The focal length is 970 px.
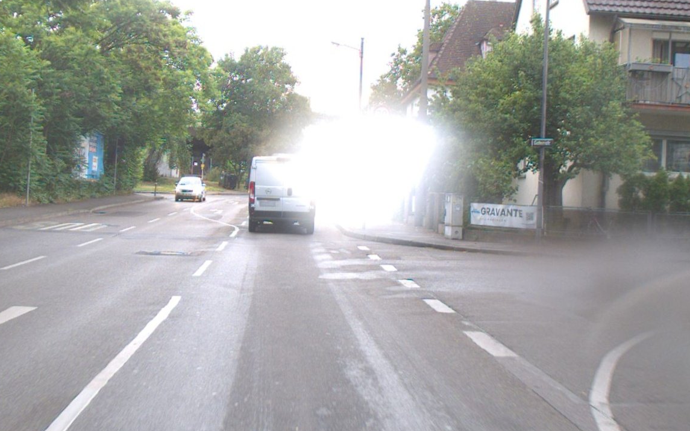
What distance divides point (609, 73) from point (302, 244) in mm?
9139

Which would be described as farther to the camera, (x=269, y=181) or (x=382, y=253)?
(x=269, y=181)

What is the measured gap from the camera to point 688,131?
93.9 ft

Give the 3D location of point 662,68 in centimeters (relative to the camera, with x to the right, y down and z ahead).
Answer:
(870, -385, 2700)

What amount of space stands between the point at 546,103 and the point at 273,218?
861 cm

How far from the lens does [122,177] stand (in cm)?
5541

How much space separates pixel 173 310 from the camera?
11.9 meters

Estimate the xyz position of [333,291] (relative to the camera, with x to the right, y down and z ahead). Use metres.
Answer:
(-0.17, 1.06, 14.36)

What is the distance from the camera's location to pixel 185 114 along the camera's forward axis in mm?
51257

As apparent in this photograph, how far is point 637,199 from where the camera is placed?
25065 millimetres

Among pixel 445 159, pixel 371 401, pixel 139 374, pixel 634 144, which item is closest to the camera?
pixel 371 401

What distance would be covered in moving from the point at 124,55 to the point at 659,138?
92.1ft

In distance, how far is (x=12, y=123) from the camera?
34708 mm

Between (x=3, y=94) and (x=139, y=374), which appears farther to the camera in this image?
(x=3, y=94)

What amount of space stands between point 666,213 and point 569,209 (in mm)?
2351

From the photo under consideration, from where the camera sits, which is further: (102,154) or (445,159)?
(102,154)

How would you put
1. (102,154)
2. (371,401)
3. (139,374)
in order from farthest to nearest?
1. (102,154)
2. (139,374)
3. (371,401)

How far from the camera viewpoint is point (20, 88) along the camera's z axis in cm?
3437

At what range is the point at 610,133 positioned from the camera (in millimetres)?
24721

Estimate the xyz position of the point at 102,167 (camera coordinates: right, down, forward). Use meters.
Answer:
(-13.30, -2.51, 52.70)

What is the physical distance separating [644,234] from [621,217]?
0.73 metres

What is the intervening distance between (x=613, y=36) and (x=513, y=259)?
349 inches

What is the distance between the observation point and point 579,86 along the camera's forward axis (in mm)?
24661
